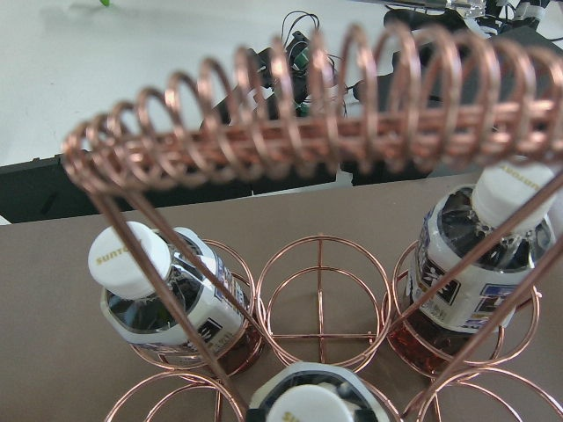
distance from camera to pixel (211, 262) - 20.5 centimeters
distance from camera to pixel (340, 266) - 38.8 centimeters
distance from camera to pixel (288, 253) - 40.0 centimeters
distance from camera to pixel (192, 318) - 20.0 centimeters
distance from camera to pixel (478, 403) - 32.4 centimeters
